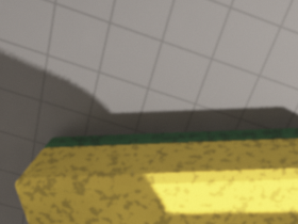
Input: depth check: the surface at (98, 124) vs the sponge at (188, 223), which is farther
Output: The surface at (98, 124) is deeper.
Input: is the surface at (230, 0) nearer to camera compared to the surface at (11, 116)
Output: yes
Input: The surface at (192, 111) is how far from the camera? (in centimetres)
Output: Somewhere near 11.2 centimetres.
